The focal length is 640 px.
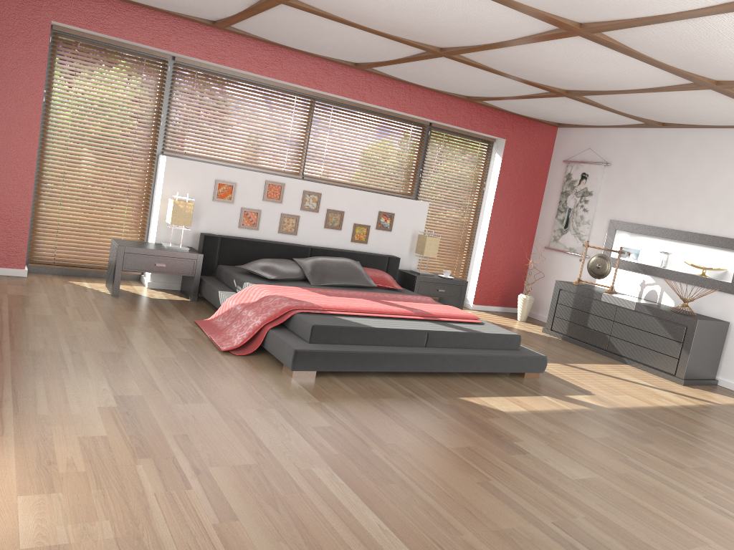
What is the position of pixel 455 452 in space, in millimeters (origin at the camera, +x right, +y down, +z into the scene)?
(446, 894, 3202)

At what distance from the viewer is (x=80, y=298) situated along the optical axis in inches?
195

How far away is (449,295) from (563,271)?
1681 mm

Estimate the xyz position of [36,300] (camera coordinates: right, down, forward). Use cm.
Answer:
(-243, 19, 467)

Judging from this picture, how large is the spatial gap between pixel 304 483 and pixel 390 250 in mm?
4573

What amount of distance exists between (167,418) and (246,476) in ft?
2.08

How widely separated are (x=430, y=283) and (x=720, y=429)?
3104mm

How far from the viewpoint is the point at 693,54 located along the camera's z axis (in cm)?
377

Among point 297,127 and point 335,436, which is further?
point 297,127

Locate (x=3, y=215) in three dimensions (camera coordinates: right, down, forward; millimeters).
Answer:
(-2966, -489, 5193)

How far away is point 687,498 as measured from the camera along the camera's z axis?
314 centimetres

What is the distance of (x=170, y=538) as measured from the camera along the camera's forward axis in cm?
206

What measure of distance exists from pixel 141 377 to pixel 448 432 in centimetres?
170

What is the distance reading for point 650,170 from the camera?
6.80m

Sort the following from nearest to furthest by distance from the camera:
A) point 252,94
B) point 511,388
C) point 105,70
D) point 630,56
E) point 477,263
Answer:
1. point 630,56
2. point 511,388
3. point 105,70
4. point 252,94
5. point 477,263

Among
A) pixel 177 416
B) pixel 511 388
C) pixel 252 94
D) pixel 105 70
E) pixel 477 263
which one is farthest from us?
pixel 477 263

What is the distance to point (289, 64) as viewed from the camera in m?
6.11

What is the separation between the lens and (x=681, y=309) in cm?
624

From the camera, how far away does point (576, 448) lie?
140 inches

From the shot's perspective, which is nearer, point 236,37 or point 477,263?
point 236,37

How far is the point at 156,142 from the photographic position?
586 centimetres

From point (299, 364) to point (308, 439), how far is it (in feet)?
2.98

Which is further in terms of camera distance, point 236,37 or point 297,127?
point 297,127
